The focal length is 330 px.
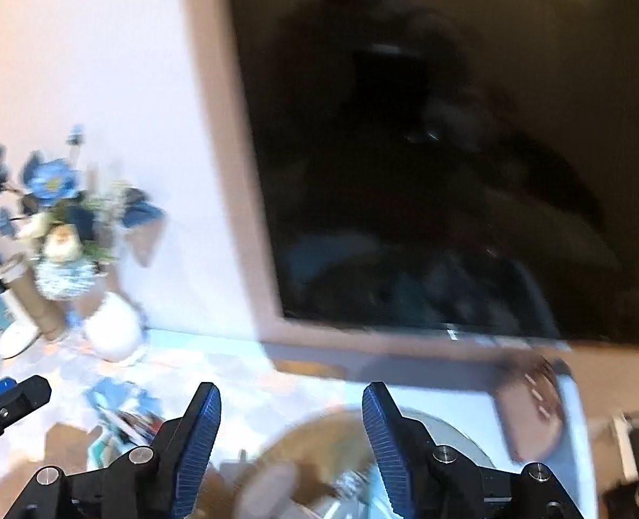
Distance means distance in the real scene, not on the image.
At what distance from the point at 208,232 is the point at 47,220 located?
0.225 m

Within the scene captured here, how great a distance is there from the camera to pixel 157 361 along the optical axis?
0.459 m

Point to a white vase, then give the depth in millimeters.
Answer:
[113, 327], 417 millimeters

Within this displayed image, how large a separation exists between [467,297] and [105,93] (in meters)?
0.424

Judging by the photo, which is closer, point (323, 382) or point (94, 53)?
point (94, 53)

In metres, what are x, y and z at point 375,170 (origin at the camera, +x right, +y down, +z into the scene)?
(0.035, -0.057, 0.205)

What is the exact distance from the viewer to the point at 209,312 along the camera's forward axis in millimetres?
474

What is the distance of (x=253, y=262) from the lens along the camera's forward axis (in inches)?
15.96

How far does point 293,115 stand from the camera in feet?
0.639

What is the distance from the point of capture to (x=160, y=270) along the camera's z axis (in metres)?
0.444

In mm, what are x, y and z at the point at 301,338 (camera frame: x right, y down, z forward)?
(-26, 112, 466)

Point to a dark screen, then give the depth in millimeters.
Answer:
(448,137), 181 millimeters

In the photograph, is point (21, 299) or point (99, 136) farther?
point (21, 299)

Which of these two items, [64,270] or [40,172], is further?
[64,270]

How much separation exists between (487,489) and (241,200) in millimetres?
344

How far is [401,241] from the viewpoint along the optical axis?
22.9cm

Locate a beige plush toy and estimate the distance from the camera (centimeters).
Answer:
[269, 516], 21.5 centimeters

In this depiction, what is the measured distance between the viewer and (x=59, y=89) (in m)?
0.287

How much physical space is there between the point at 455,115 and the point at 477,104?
1.6 centimetres

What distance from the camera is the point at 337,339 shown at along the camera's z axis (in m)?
0.453
